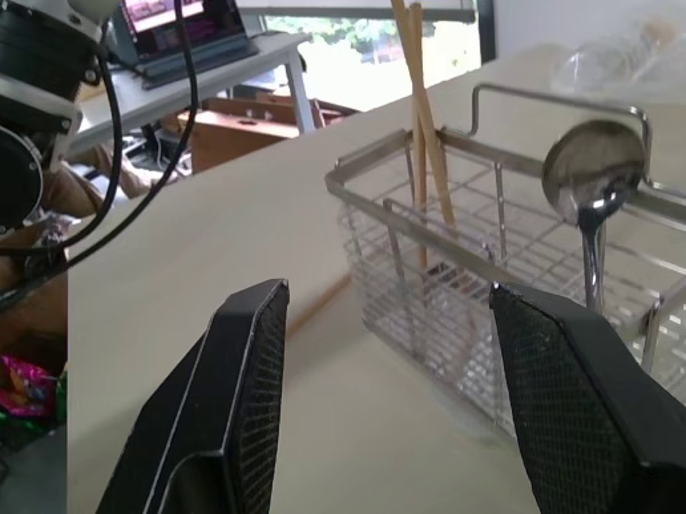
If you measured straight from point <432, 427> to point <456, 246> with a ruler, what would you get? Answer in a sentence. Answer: The segment joining point <432, 427> and point <456, 246> has a length of 5.3 in.
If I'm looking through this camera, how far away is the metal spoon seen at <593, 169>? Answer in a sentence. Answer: The distance between the lens and the metal spoon seen at <593, 169> is 9.7 in.
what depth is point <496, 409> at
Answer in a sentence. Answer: The estimated depth of point <496, 409> from the camera is 12.0 in.
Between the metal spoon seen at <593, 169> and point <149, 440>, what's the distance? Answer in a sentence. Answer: The actual distance between the metal spoon seen at <593, 169> and point <149, 440> is close to 9.4 in.
